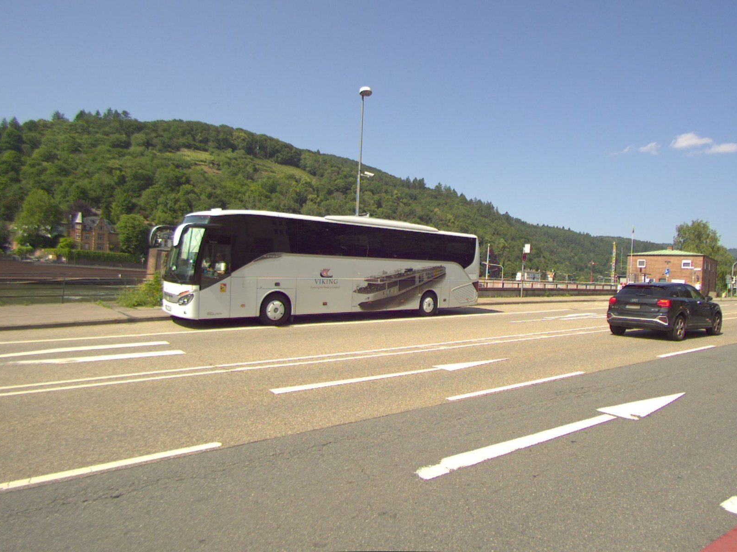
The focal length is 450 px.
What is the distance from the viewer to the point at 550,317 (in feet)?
56.9

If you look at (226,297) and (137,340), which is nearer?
(137,340)

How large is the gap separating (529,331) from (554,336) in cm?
106

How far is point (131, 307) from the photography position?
49.5 ft

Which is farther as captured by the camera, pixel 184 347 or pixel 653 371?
pixel 184 347

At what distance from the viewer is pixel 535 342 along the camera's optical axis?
1029 cm

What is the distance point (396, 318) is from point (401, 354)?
24.0 feet

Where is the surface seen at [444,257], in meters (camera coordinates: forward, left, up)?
(19.08, -3.22, 0.75)

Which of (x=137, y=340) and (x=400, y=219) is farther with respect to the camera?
(x=400, y=219)

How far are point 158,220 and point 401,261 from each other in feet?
28.1

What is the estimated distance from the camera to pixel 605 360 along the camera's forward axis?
26.5 feet

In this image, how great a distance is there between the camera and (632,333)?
12127mm

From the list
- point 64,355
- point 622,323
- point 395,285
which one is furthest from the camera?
point 395,285

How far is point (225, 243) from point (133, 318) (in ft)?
11.7

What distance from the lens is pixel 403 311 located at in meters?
18.8

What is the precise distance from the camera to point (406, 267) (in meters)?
17.9

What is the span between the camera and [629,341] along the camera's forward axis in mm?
10506

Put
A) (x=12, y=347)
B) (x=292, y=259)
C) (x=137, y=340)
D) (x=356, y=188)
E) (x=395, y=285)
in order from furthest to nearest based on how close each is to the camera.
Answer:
1. (x=356, y=188)
2. (x=395, y=285)
3. (x=292, y=259)
4. (x=137, y=340)
5. (x=12, y=347)

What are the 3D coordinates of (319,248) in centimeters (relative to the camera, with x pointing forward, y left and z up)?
(1560, 166, 90)

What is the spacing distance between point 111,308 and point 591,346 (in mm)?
13756

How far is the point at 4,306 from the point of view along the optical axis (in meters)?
13.9

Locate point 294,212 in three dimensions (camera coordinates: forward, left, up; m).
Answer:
(14.83, 2.39, 1.97)

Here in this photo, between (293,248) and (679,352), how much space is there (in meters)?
10.9
